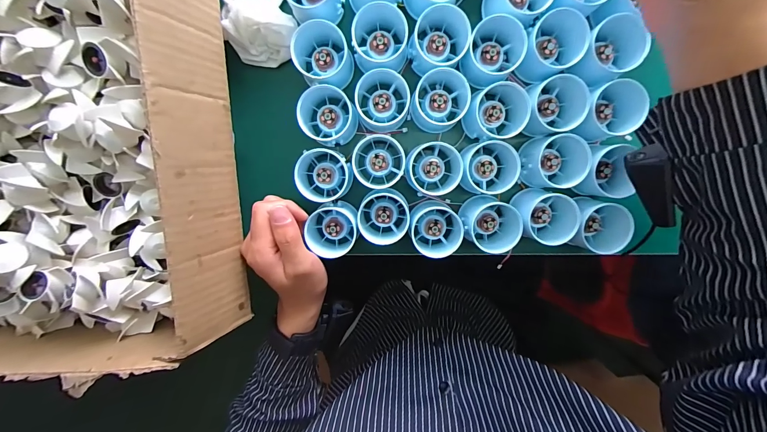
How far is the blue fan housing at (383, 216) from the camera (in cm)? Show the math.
Edges: (384, 188), (384, 245)
True size ≈ 6.0 cm
Size in pixels = 245 - 188 = 57 px
Focal length ≈ 330 px
Distance from the camera = focal length * true size / size in pixels = 330 * 6.0 / 57 = 34.7 cm
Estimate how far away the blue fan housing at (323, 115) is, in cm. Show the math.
Edges: (296, 115), (357, 115)
True size ≈ 6.2 cm
Size in pixels = 357 - 296 = 61 px
Distance from the camera = focal length * true size / size in pixels = 330 * 6.2 / 61 = 33.5 cm
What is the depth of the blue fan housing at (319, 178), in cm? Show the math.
Edges: (293, 175), (352, 175)
True size ≈ 6.2 cm
Size in pixels = 352 - 293 = 59 px
Distance from the camera = focal length * true size / size in pixels = 330 * 6.2 / 59 = 34.7 cm
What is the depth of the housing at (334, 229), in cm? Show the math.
Edges: (330, 202), (330, 259)
True size ≈ 6.0 cm
Size in pixels = 259 - 202 = 57 px
Distance from the camera = focal length * true size / size in pixels = 330 * 6.0 / 57 = 34.7 cm
